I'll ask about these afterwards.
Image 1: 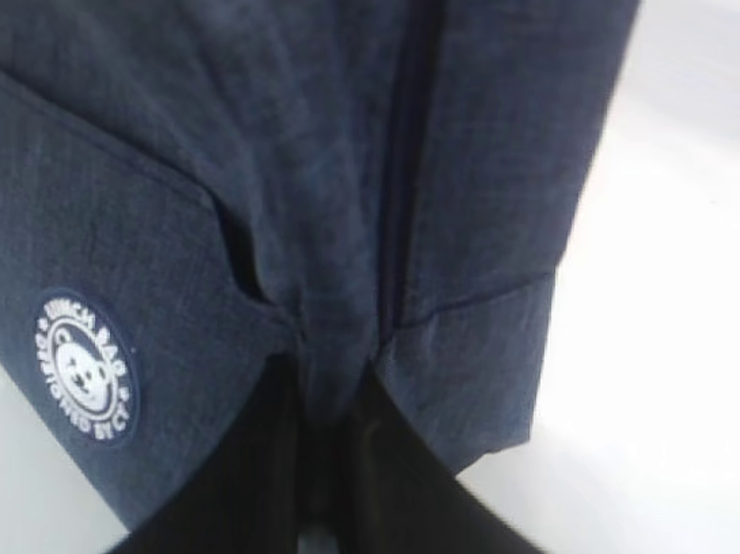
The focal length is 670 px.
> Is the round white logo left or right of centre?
left
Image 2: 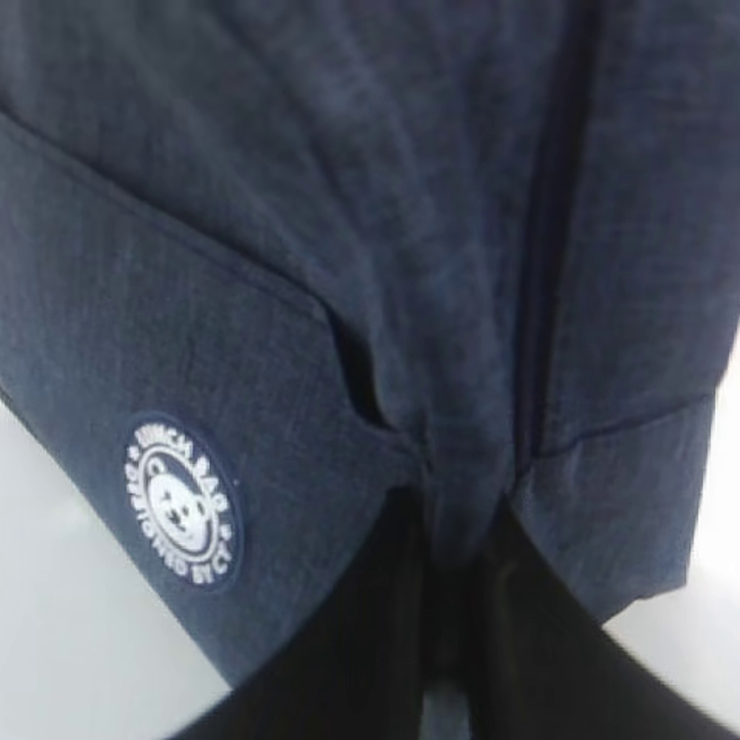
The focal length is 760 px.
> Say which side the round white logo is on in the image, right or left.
left
